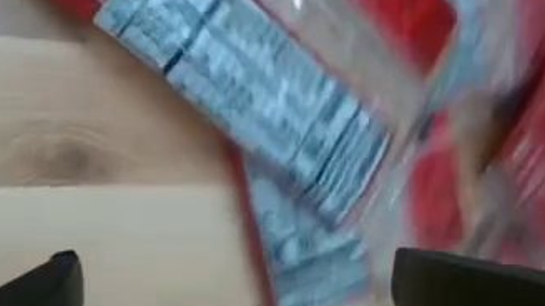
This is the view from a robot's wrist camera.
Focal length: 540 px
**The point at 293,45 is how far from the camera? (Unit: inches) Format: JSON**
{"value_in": 7.3}

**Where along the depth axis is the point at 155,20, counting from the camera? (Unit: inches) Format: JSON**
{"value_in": 6.0}

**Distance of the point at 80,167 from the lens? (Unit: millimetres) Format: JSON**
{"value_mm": 159}

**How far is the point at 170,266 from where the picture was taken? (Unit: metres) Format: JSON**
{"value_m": 0.181}

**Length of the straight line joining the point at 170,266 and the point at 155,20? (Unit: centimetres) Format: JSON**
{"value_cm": 8.2}

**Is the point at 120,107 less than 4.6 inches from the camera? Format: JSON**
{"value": false}

